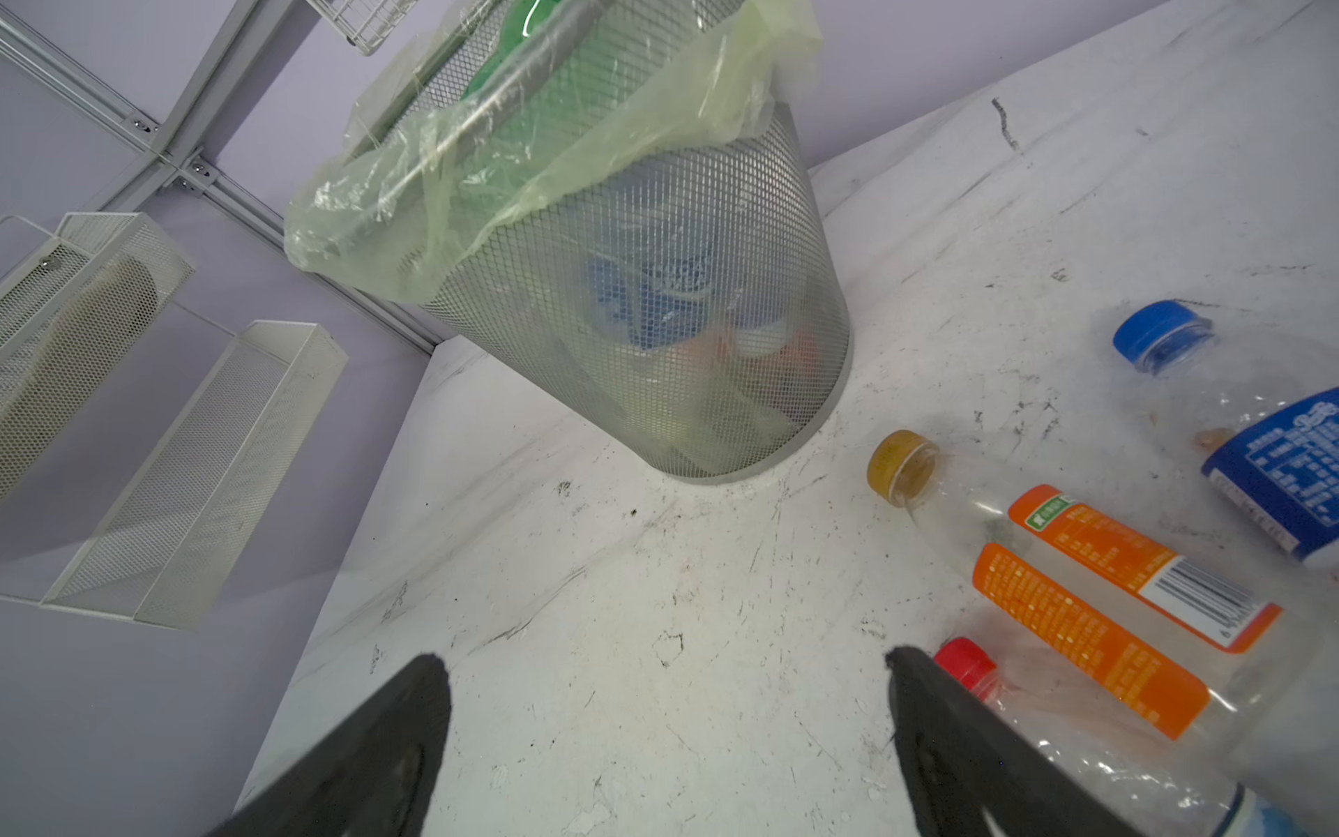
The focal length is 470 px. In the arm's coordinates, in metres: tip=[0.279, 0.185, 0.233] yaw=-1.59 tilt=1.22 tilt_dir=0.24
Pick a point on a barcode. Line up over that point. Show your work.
Barcode: at (1211, 602)
Spot straight below the gripper: (904, 750)
Error right in the picture ≈ 0.123 m
Error up in the picture ≈ 0.030 m
Picture right, in the arm's axes = (cos(yaw), sin(yaw)) = (cos(-1.59), sin(-1.59)) = (-0.019, -1.000)
Picture up, in the arm's axes = (-sin(yaw), cos(yaw)) = (1.000, -0.019)
Move = error right · picture right + error up · picture up = 0.123 · (-0.019, -1.000) + 0.030 · (1.000, -0.019) = (0.028, -0.124) m
New position = tip + move = (0.279, 0.185) + (0.028, -0.124) = (0.307, 0.061) m
Length of the move = √(0.028² + (-0.124)²) = 0.127 m
Lined up to begin with (within 0.02 m)? 0.127 ≥ 0.02, so no
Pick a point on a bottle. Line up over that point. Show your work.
Bottle: at (1197, 652)
Spot straight below the gripper: (904, 750)
Error right in the picture ≈ 0.112 m
Error up in the picture ≈ 0.017 m
Picture right, in the arm's axes = (cos(yaw), sin(yaw)) = (cos(-1.59), sin(-1.59)) = (-0.019, -1.000)
Picture up, in the arm's axes = (-sin(yaw), cos(yaw)) = (1.000, -0.019)
Move = error right · picture right + error up · picture up = 0.112 · (-0.019, -1.000) + 0.017 · (1.000, -0.019) = (0.015, -0.112) m
New position = tip + move = (0.279, 0.185) + (0.015, -0.112) = (0.294, 0.073) m
Length of the move = √(0.015² + (-0.112)²) = 0.113 m
Lined up to begin with (within 0.02 m)? 0.113 ≥ 0.02, so no
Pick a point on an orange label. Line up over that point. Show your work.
Orange label: at (1155, 687)
Spot straight below the gripper: (904, 750)
Error right in the picture ≈ 0.098 m
Error up in the picture ≈ 0.010 m
Picture right, in the arm's axes = (cos(yaw), sin(yaw)) = (cos(-1.59), sin(-1.59)) = (-0.019, -1.000)
Picture up, in the arm's axes = (-sin(yaw), cos(yaw)) = (1.000, -0.019)
Move = error right · picture right + error up · picture up = 0.098 · (-0.019, -1.000) + 0.010 · (1.000, -0.019) = (0.008, -0.098) m
New position = tip + move = (0.279, 0.185) + (0.008, -0.098) = (0.287, 0.087) m
Length of the move = √(0.008² + (-0.098)²) = 0.098 m
Lined up to begin with (within 0.02 m)? 0.098 ≥ 0.02, so no
